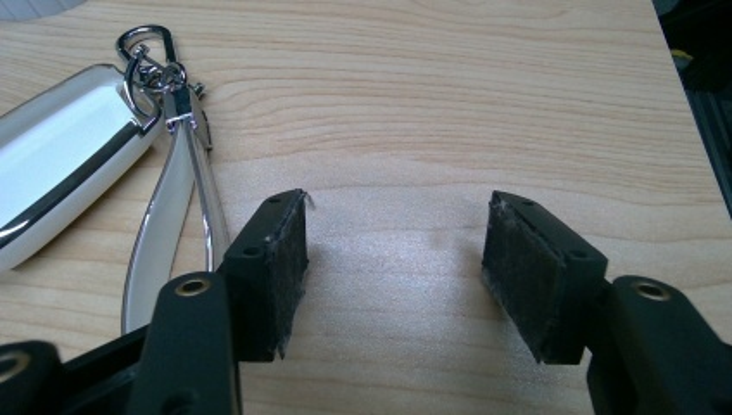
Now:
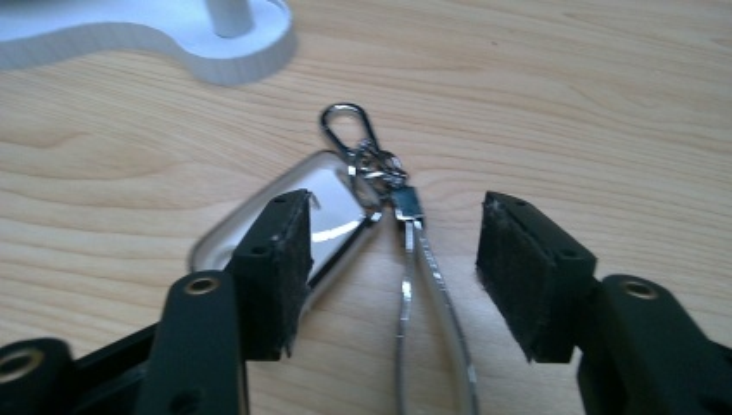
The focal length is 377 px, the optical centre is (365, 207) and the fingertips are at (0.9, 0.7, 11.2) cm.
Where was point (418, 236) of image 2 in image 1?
[193, 139]
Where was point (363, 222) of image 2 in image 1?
[134, 132]
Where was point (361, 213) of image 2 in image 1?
[131, 123]
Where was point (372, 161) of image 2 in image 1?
[163, 76]
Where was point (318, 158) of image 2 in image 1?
[93, 73]
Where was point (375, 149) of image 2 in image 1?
[168, 64]
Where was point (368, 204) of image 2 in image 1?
[143, 115]
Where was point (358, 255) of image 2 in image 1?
[131, 170]
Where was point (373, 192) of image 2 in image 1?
[153, 103]
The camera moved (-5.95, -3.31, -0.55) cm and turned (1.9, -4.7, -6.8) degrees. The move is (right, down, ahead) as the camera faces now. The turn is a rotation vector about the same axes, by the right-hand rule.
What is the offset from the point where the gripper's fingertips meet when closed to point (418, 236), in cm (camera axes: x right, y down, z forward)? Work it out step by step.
In image 1: (193, 139)
Lens distortion: small
With the camera's turn undone = (193, 139) rotated by (-1.9, 4.7, 6.8) degrees = (238, 136)
Shift in x = 238 − 418 = -180 px
Pixels from centre = 238 − 365 = -127 px
Depth = (focal length × move right − pixels from centre × move ahead) / shift = (377 × (-5.95) − (-127) × (-0.55)) / (-180) = (-2243.15 − 69.85) / (-180) = -2313 / (-180) = 12.8 cm
Right of the camera = (x − centre x) × depth / focal length = (418 − 365) × 12.8 / 377 = 1.8 cm
Down from the camera = (y − centre y) × depth / focal length = (236 − 207) × 12.8 / 377 = 1.0 cm
Offset = (right, down, depth) − fingertips = (1.8, 1.0, 12.8) − (0.9, 0.7, 11.2) = (0.9, 0.3, 1.6) cm
Between the fingers? maybe
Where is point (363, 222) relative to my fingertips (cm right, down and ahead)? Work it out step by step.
In image 1: (134, 132)
Lens distortion: small
With the camera's turn undone = (134, 132) rotated by (-1.9, 4.7, 6.8) degrees = (185, 124)
Shift in x = 185 − 363 = -178 px
Pixels from centre = 185 − 365 = -180 px
Depth = (focal length × move right − pixels from centre × move ahead) / shift = (377 × (-5.95) − (-180) × (-0.55)) / (-178) = (-2243.15 − 99) / (-178) = -2342.15 / (-178) = 13.2 cm
Right of the camera = (x − centre x) × depth / focal length = (363 − 365) × 13.2 / 377 = -0.1 cm
Down from the camera = (y − centre y) × depth / focal length = (222 − 207) × 13.2 / 377 = 0.5 cm
Offset = (right, down, depth) − fingertips = (-0.1, 0.5, 13.2) − (0.9, 0.7, 11.2) = (-1.0, -0.2, 2.0) cm
Between the fingers? no
